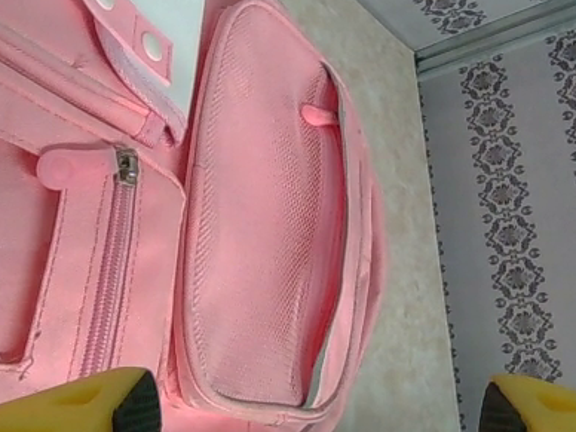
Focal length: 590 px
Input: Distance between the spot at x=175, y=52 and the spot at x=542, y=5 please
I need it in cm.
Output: 70.5
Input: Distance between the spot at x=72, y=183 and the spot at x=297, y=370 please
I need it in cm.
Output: 15.7
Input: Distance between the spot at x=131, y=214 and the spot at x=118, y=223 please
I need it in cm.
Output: 0.7
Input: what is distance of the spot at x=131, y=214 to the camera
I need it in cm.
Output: 23.2
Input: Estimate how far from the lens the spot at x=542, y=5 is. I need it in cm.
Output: 79.4
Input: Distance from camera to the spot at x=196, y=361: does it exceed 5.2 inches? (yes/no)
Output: yes
